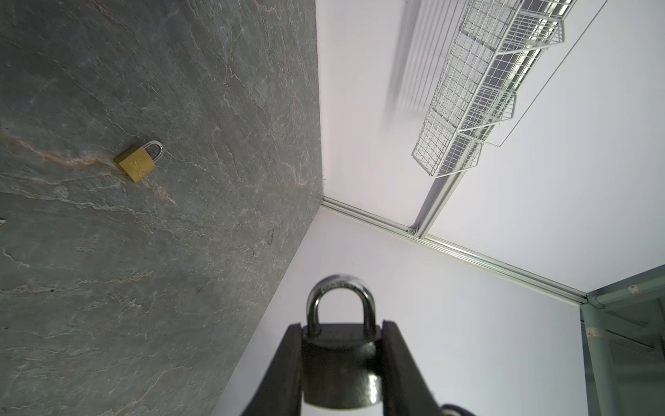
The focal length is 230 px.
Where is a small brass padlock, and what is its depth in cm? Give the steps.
Pixel: (135, 161)
Opposite edges: (125, 171), (160, 142)
Apparent size = sqrt((160 - 125)**2 + (171 - 142)**2) = 45 px
True size ~ 4.3 cm
Depth = focal length * true size / apparent size = 230 * 4.3 / 45 = 22.0 cm
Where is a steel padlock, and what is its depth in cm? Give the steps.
Pixel: (340, 357)
Opposite edges: (302, 341), (377, 341)
Apparent size = 377 - 302 = 75 px
True size ~ 2.6 cm
Depth = focal length * true size / apparent size = 230 * 2.6 / 75 = 8.0 cm
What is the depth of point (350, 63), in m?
0.529
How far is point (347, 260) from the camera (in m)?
0.841
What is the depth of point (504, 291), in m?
0.804
